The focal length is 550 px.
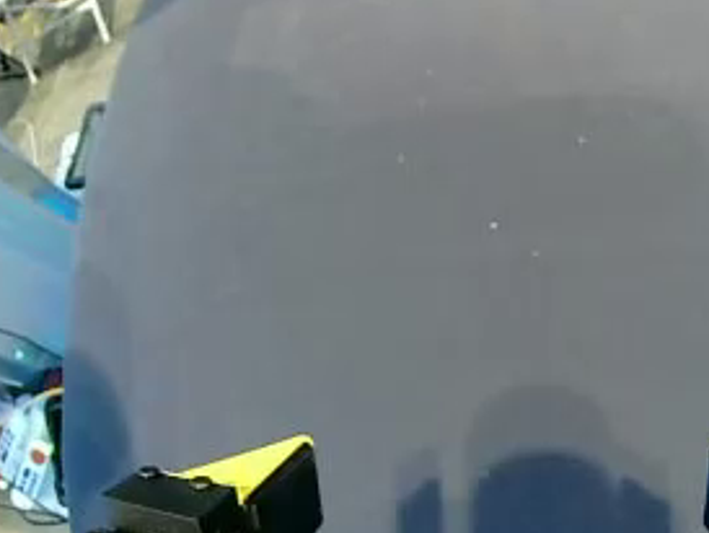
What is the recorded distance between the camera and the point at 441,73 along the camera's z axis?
1.023 ft

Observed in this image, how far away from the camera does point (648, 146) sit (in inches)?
10.08

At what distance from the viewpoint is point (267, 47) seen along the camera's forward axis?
36.7 centimetres

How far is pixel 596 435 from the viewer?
0.738ft

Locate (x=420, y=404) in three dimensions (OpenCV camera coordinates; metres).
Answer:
(0.030, 0.067, 0.257)

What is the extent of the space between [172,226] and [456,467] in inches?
8.98

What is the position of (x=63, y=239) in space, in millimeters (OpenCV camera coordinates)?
(-411, -33, 680)

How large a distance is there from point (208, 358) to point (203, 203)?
9.8cm

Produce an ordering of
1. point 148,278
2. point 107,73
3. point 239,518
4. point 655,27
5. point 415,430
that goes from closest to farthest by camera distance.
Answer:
1. point 239,518
2. point 415,430
3. point 655,27
4. point 148,278
5. point 107,73

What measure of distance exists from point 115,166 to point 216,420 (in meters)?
0.208

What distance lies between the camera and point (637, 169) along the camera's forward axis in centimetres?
25.4

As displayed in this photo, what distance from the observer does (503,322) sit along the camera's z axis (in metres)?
0.256

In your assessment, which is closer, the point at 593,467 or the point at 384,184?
the point at 593,467

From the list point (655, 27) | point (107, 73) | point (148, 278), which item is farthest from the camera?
point (107, 73)

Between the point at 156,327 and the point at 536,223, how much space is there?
9.20 inches

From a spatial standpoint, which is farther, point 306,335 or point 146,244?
point 146,244

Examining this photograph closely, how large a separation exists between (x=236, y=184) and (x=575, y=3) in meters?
0.244

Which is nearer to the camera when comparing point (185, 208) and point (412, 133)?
point (412, 133)

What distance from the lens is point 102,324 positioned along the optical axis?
1.122 ft

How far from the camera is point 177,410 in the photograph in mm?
303

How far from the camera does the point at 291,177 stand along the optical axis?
0.323 meters

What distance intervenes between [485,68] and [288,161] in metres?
0.131

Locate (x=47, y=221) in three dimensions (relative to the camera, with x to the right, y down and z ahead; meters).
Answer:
(-0.422, -0.054, 0.651)
